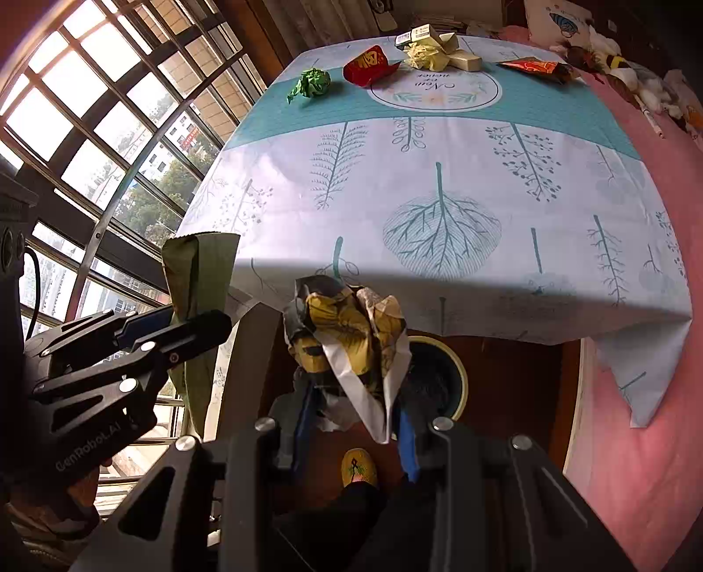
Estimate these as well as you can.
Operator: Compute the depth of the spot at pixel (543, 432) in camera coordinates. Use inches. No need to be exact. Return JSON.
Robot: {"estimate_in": 24}
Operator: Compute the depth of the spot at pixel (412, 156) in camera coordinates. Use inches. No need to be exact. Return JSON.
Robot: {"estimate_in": 10}
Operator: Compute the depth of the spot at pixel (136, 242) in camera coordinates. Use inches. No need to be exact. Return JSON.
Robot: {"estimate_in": 18}
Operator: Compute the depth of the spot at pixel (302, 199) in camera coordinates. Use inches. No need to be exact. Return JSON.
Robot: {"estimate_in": 10}
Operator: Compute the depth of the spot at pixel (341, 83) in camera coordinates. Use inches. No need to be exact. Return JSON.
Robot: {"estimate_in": 13}
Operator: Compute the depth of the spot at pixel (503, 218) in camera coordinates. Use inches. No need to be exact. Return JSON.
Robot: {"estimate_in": 8}
